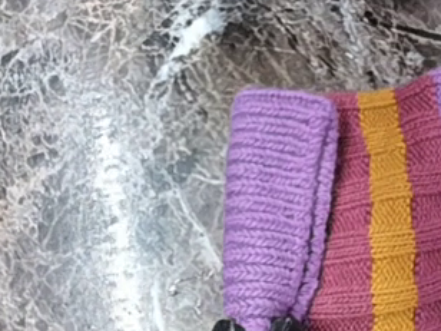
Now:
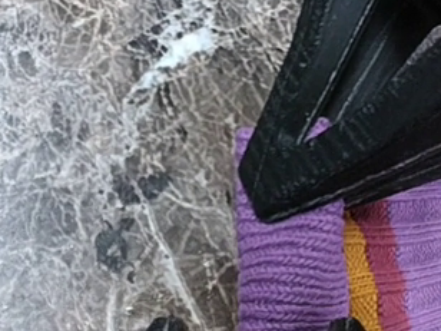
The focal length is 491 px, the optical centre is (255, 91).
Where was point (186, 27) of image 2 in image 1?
[195, 13]
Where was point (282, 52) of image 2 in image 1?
[293, 11]
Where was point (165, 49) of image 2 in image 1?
[177, 39]
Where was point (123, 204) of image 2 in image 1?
[156, 192]
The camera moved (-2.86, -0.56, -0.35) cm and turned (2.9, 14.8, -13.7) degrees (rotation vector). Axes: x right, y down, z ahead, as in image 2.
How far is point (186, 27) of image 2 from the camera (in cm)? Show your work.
In image 1: (195, 13)
Lens distortion: small
With the camera's turn undone = (195, 13) rotated by (-2.9, -14.8, 13.7) degrees = (80, 6)
Disparity in x = 80 - 186 = -106 px
Pixels from centre = 80 - 255 = -175 px
Depth = (focal length · move right - pixels from centre · move ahead) / disparity = (491 · (-2.86) - (-175) · (-0.35)) / (-106) = (-1404.26 - 61.25) / (-106) = -1465.51 / (-106) = 13.8 cm
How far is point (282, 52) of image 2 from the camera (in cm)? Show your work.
In image 1: (293, 11)
Lens distortion: small
With the camera's turn undone = (293, 11) rotated by (-2.9, -14.8, 13.7) degrees = (182, 32)
Disparity in x = 182 - 282 = -100 px
Pixels from centre = 182 - 255 = -73 px
Depth = (focal length · move right - pixels from centre · move ahead) / disparity = (491 · (-2.86) - (-73) · (-0.35)) / (-100) = (-1404.26 - 25.55) / (-100) = -1429.81 / (-100) = 14.3 cm
